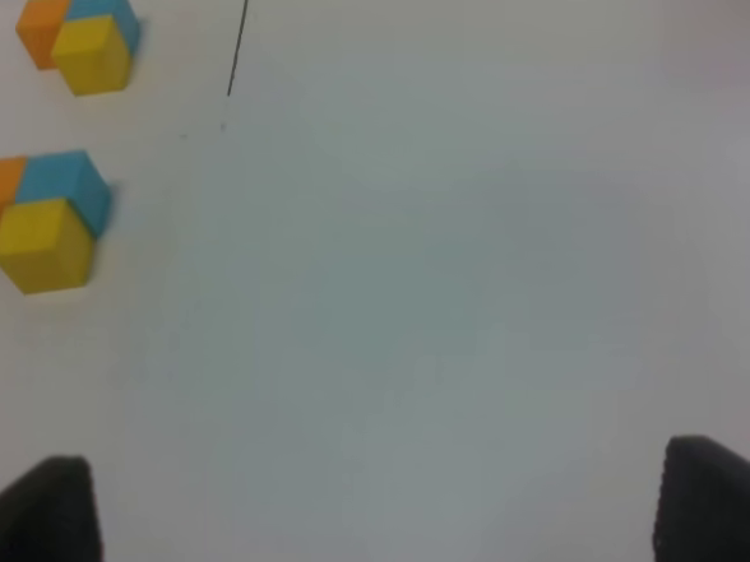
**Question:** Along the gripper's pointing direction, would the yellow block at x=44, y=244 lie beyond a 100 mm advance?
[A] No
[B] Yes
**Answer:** B

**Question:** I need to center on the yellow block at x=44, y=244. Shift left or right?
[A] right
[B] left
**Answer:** B

